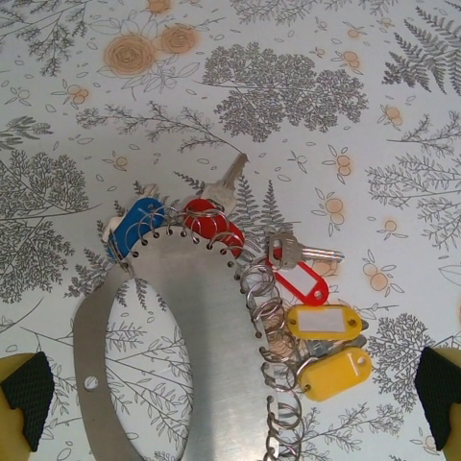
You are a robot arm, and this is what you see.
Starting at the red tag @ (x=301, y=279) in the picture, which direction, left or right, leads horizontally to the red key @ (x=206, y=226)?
Left
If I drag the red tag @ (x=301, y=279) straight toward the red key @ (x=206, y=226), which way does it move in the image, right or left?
Left
